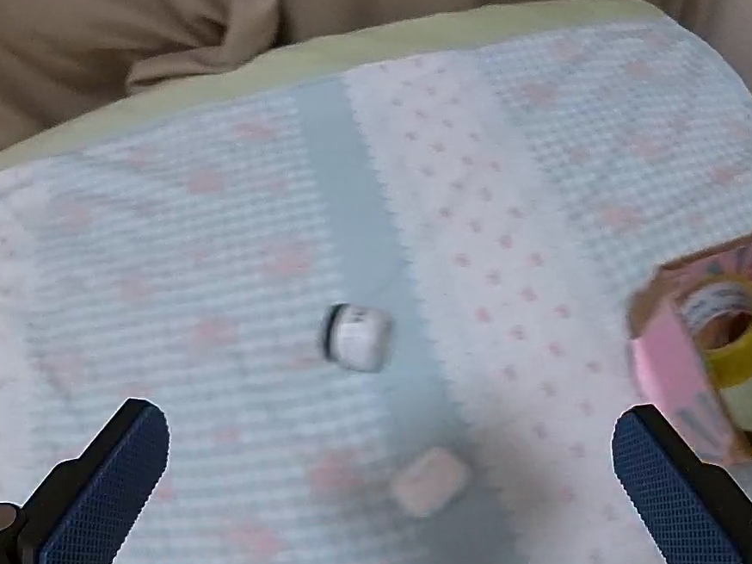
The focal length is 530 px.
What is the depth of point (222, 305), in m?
0.508
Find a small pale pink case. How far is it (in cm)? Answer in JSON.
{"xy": [428, 480], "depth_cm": 40.2}
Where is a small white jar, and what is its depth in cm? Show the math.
Location: (359, 337)
Endpoints: (323, 332), (389, 344)
Size in pixels = sqrt((389 - 323)**2 + (344 - 332)**2) = 67 px
True size ~ 5.7 cm
Depth = focal length * true size / size in pixels = 530 * 5.7 / 67 = 45.1 cm
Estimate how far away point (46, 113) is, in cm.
76.3
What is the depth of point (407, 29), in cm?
76.2
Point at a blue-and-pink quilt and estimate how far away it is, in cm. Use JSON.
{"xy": [221, 263], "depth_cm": 53.5}
